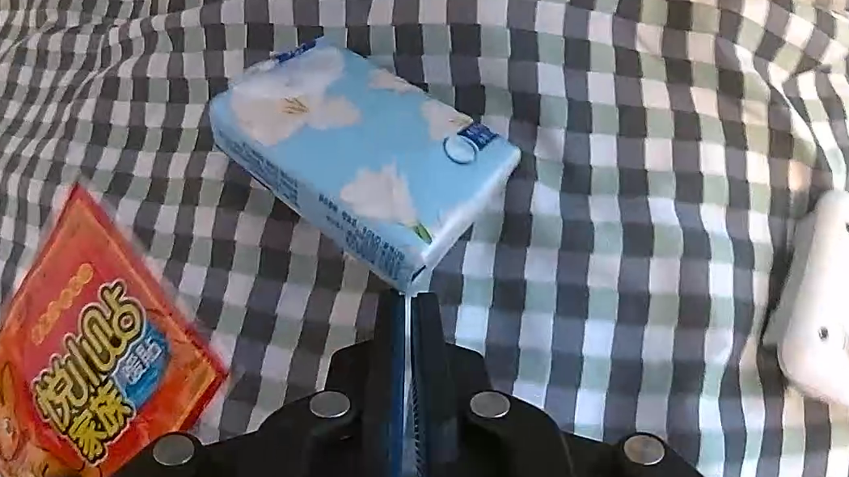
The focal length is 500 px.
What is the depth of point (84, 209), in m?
0.166
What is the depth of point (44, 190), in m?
0.174
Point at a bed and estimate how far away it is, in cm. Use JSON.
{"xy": [648, 120], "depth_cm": 14.3}
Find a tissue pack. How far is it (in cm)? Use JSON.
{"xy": [365, 156], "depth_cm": 12.6}
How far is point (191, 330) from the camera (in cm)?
14.4
